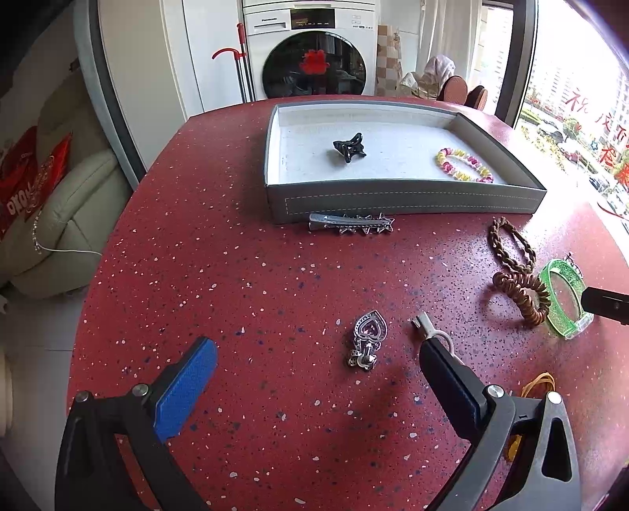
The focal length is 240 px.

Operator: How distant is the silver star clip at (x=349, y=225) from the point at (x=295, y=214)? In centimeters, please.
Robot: 4.0 cm
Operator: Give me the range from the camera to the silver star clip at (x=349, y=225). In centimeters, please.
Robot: 17.1 cm
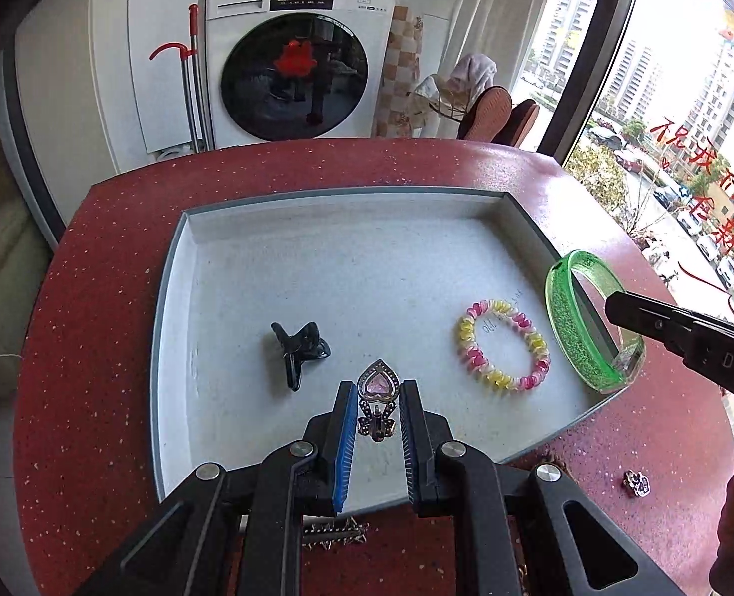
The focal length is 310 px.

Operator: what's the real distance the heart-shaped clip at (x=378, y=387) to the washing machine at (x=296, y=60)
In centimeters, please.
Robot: 103.8 cm
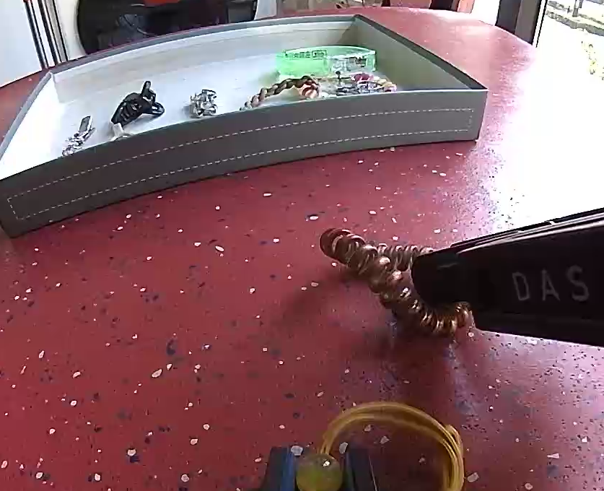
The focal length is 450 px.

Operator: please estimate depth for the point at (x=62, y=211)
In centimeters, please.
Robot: 20.9 cm
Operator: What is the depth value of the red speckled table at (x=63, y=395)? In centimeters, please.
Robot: 13.8 cm
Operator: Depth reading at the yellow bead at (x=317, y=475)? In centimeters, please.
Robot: 9.6 cm
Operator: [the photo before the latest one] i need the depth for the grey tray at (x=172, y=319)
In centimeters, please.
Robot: 15.8 cm
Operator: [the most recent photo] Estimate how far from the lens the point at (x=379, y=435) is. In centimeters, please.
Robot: 12.5 cm
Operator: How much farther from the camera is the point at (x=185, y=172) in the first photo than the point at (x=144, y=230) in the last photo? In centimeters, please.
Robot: 4.4 cm
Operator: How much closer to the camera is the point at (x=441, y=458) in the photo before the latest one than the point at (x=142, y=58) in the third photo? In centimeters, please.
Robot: 28.4 cm
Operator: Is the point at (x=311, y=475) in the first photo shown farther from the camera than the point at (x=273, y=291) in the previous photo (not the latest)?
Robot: no
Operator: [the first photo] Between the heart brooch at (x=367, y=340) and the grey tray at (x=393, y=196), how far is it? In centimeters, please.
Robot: 10.6 cm
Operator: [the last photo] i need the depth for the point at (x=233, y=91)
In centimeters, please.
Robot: 31.4 cm
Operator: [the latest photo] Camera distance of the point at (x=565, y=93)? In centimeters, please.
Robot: 36.1 cm
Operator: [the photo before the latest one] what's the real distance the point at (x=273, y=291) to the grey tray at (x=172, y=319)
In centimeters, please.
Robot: 7.1 cm
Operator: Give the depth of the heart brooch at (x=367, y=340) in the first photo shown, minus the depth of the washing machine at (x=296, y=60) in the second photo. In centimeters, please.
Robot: -62.6 cm
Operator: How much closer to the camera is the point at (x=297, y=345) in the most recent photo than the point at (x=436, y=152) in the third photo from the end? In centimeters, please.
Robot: 9.3 cm
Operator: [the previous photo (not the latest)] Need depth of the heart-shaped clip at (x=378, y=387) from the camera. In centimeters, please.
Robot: 12.3 cm
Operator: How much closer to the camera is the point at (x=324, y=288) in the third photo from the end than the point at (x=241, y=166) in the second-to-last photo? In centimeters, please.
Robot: 15.2 cm
